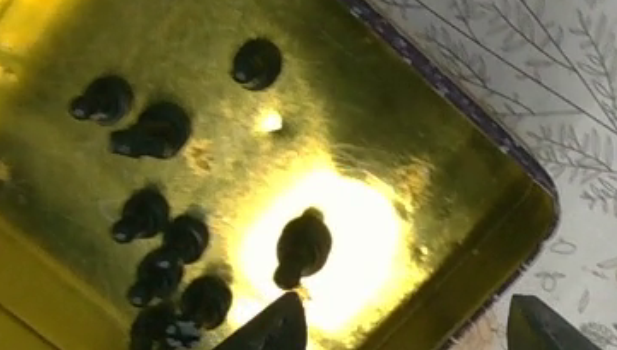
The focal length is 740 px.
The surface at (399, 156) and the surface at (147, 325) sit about 10.6 centimeters from each other.
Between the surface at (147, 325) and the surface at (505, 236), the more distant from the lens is the surface at (147, 325).
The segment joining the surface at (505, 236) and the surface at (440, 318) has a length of 3.4 centimeters.
